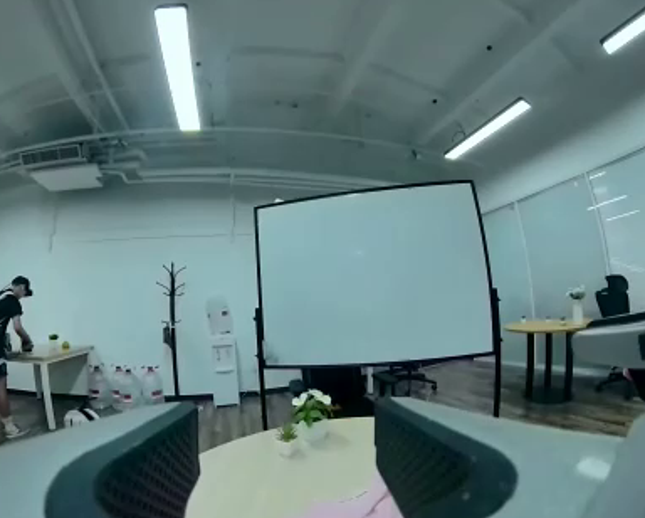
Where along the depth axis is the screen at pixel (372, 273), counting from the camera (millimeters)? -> approximately 1264 mm
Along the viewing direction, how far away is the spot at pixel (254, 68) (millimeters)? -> approximately 2394 mm
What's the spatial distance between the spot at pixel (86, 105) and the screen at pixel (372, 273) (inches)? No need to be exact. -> approximately 128 in
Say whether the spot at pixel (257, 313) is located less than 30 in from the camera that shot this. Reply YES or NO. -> NO
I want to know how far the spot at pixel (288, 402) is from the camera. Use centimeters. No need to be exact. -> approximately 258 cm
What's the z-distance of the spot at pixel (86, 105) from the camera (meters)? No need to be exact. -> approximately 1.80 m
